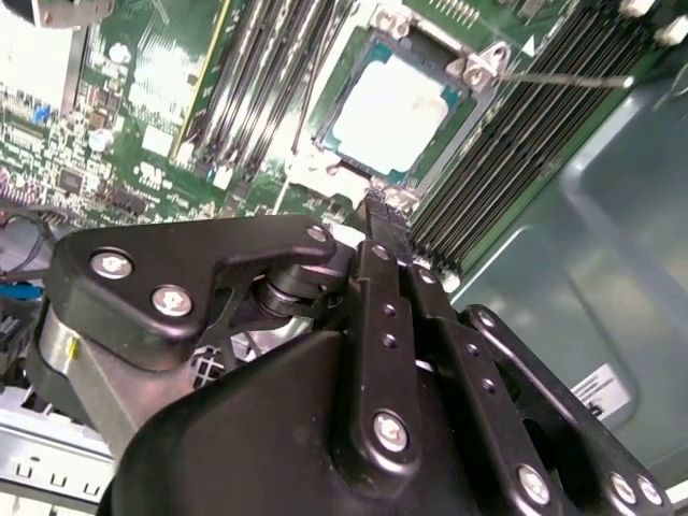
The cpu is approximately 4 centimetres in width.
